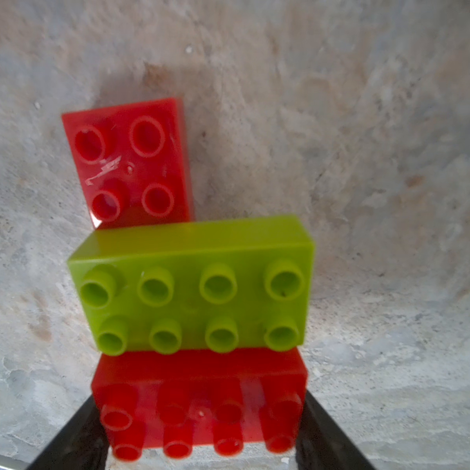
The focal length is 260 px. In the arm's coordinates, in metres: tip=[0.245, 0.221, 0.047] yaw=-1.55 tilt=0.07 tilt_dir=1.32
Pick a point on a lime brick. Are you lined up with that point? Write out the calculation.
Lime brick: pixel (157, 288)
Spot straight below the gripper: (198, 399)
Gap right in the image ≈ -0.011 m
Gap up in the image ≈ 0.049 m
Image right, in the arm's axes = (cos(yaw), sin(yaw)) = (cos(-1.55), sin(-1.55)) = (0.021, -1.000)
Image up, in the arm's axes = (-sin(yaw), cos(yaw)) = (1.000, 0.021)
Move = gap right × image right + gap up × image up = -0.011 × (0.021, -1.000) + 0.049 × (1.000, 0.021) = (0.049, 0.012) m
Target = tip + move = (0.245, 0.221) + (0.049, 0.012) = (0.294, 0.233) m
Distance to move = √(0.049² + 0.012²) = 0.050 m
Lined up (within 0.02 m)? 0.050 ≥ 0.02, so no
